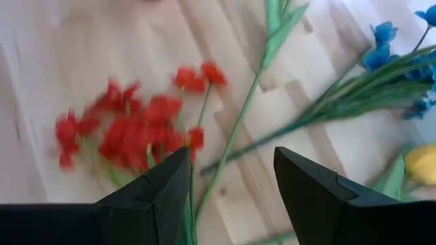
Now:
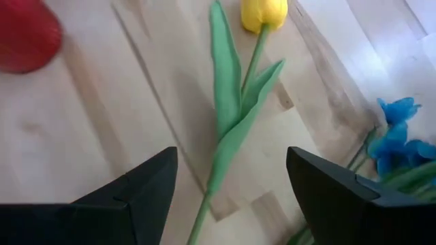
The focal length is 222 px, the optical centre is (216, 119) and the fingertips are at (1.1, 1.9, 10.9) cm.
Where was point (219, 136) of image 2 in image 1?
[269, 36]
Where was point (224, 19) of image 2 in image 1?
out of view
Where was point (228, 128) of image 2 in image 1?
[274, 31]
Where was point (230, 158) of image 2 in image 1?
[274, 51]
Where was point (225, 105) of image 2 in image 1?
[272, 18]
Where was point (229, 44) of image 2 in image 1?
out of view
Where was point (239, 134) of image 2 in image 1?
[280, 38]
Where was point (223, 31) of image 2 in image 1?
out of view
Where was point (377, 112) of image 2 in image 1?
[369, 39]
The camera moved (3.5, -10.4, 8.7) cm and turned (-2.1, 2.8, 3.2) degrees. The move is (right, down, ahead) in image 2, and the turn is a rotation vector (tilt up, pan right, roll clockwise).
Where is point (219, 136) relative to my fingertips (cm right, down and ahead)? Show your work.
Same point in image 1: (269, 36)
Lens distortion: small
Without the rotation = (269, 36) rotated by (2.1, -2.8, -3.2) degrees = (253, 25)
Shift in y = 25 − 136 = -111 px
Pixels from centre = 25 − 119 = -94 px
Depth = (focal length × move down − pixels from centre × move ahead) ÷ shift = (222 × (-10.4) − (-94) × 8.7) ÷ (-111) = (-2308.8 − (-817.8)) ÷ (-111) = -1491 ÷ (-111) = 13.4 cm
Right of the camera = (x − centre x) × depth ÷ focal length = (219 − 216) × 13.4 ÷ 222 = 0.2 cm
Down from the camera = (y − centre y) × depth ÷ focal length = (136 − 119) × 13.4 ÷ 222 = 1.0 cm
From the fingertips = (right, down, depth) − fingertips = (0.2, 1.0, 13.4) − (1.1, 1.9, 10.9) = (-0.9, -0.9, 2.5) cm
Would closing now pinch that exact spot? no
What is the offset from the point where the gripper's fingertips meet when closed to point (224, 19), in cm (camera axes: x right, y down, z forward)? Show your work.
Same point in image 1: out of view, so can't triangulate
Depth ≈ 13.8 cm
Right of the camera = (x − centre x) × depth ÷ focal length = (224 − 216) × 13.8 ÷ 222 = 0.5 cm
Down from the camera = (y − centre y) × depth ÷ focal length = (19 − 119) × 13.8 ÷ 222 = -6.2 cm
From the fingertips = (right, down, depth) − fingertips = (0.5, -6.2, 13.8) − (1.1, 1.9, 10.9) = (-0.6, -8.1, 2.9) cm
Would closing now pinch that exact spot? no
